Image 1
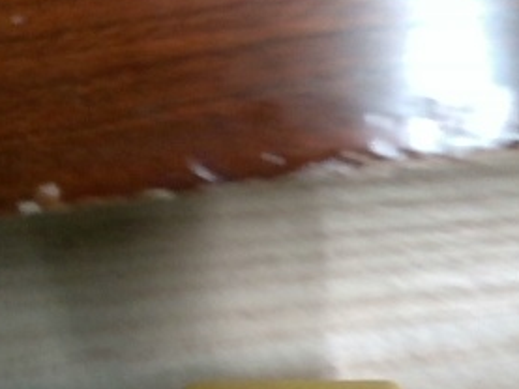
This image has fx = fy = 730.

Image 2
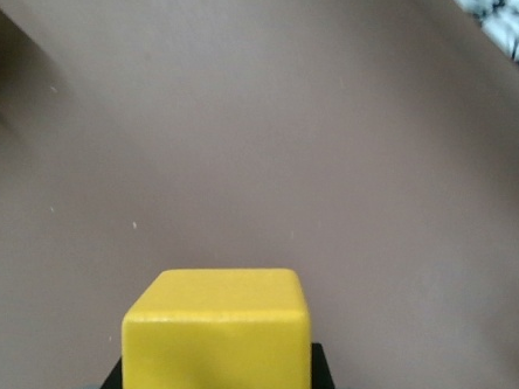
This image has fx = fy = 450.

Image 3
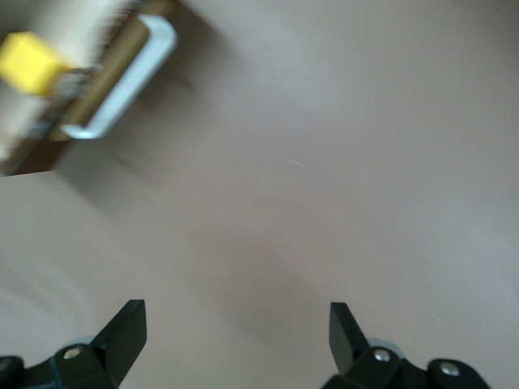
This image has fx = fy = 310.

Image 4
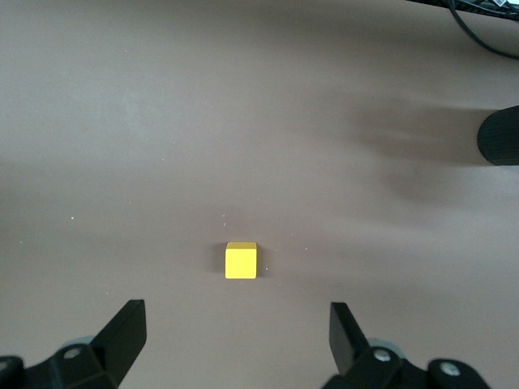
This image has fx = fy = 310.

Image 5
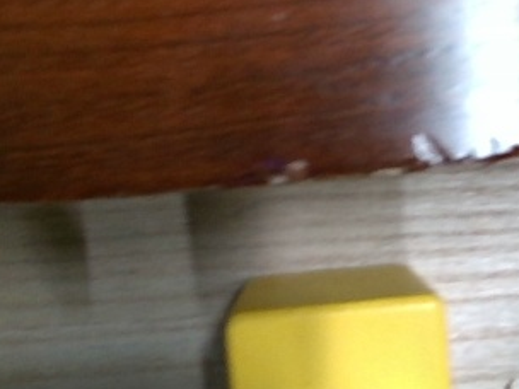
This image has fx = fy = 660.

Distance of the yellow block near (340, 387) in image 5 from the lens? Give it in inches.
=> 5.8 in
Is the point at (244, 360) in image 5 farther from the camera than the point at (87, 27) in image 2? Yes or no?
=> No
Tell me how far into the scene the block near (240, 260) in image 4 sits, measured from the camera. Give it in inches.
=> 19.8 in
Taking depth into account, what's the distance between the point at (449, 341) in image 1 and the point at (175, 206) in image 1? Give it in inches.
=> 3.3 in
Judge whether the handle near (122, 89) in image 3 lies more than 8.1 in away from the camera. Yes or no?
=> Yes
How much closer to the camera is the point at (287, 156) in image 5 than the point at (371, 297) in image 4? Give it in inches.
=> 18.0 in
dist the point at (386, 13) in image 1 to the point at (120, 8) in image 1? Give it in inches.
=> 1.5 in
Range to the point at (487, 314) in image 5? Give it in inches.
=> 7.6 in
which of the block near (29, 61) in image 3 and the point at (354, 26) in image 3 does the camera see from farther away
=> The point at (354, 26) in image 3
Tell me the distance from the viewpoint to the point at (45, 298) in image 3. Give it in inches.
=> 22.8 in
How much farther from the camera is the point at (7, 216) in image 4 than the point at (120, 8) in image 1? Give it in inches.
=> 17.4 in
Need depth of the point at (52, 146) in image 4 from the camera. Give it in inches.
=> 21.1 in
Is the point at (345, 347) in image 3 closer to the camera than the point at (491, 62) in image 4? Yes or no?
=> Yes
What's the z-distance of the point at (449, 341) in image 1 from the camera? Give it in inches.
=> 7.7 in
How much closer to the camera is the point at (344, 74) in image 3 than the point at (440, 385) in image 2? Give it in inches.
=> 3.0 in
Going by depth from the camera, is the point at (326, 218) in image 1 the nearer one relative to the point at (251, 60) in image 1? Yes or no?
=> No
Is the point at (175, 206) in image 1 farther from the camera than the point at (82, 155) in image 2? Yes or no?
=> No
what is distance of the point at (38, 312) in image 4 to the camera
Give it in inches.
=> 22.2 in
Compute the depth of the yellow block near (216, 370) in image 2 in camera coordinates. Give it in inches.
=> 4.7 in
